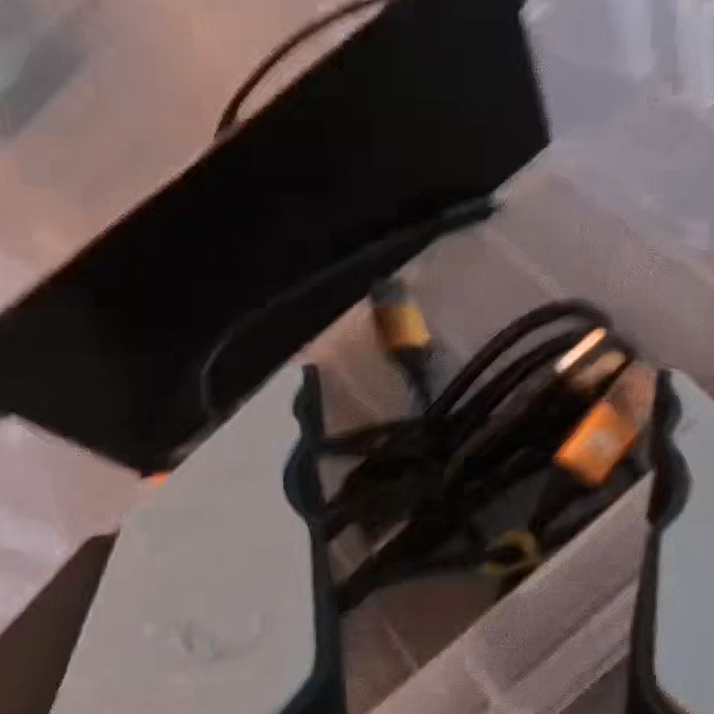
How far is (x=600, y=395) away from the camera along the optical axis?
0.18 metres

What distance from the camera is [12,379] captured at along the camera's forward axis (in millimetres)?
205

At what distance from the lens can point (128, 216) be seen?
7.78 inches

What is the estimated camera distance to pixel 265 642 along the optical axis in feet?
0.25

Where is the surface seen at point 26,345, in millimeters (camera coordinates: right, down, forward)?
(-78, 0, 201)

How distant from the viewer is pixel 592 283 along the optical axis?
0.23 metres

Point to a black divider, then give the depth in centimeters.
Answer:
[261,188], 20.9 centimeters

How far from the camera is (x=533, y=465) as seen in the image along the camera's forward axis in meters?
0.19

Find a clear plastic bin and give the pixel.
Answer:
(702, 19)

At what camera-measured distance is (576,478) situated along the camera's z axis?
0.17 m

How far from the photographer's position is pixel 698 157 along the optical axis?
0.675 ft

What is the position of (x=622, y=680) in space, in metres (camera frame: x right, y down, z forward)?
(0.065, 0.079, 0.159)
